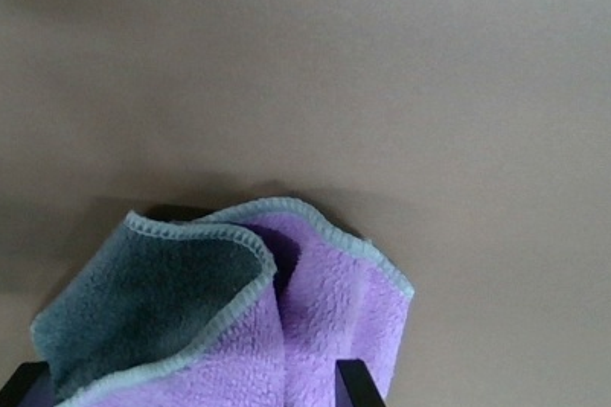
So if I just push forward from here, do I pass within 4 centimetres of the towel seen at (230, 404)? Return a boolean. true
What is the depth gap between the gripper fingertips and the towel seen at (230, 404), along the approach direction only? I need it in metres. 0.018
